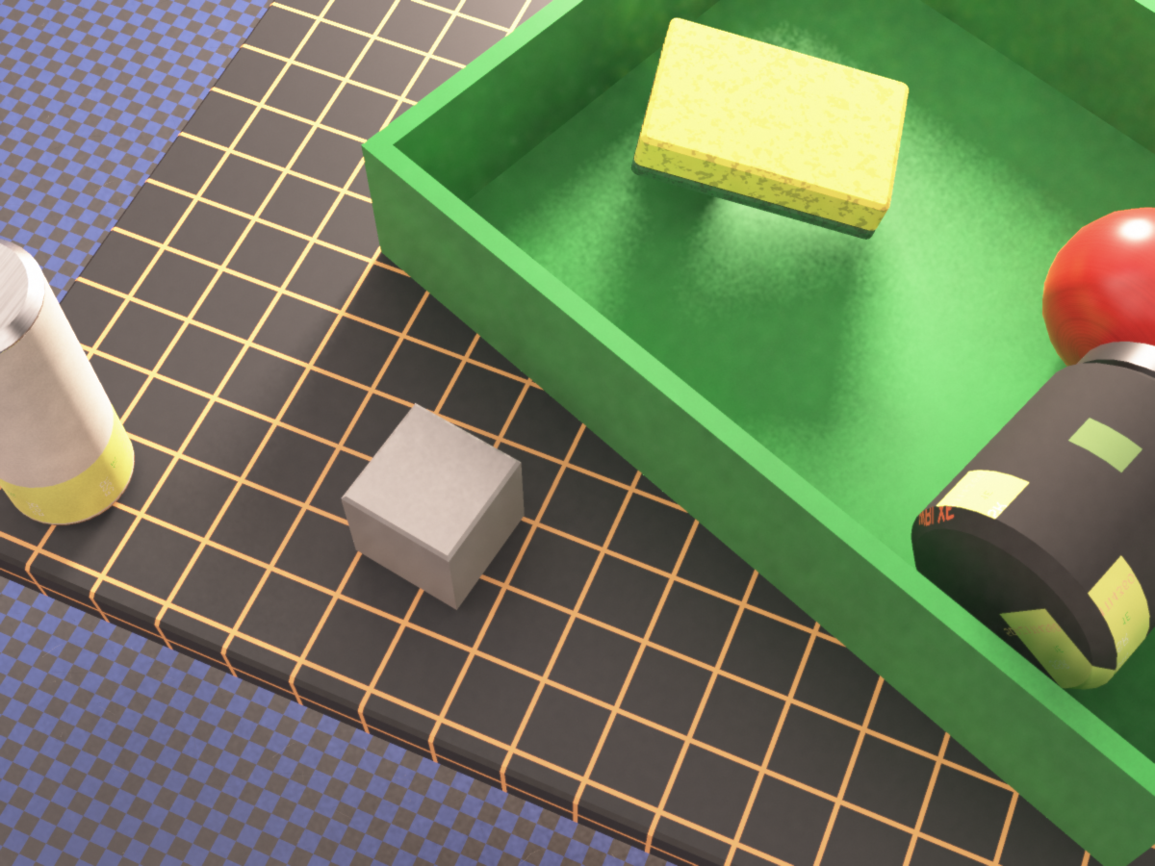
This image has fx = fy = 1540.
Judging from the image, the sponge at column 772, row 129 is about 10.9 centimeters long.
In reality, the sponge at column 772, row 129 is 7.3 centimeters wide.
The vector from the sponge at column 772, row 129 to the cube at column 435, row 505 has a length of 22.0 centimeters.
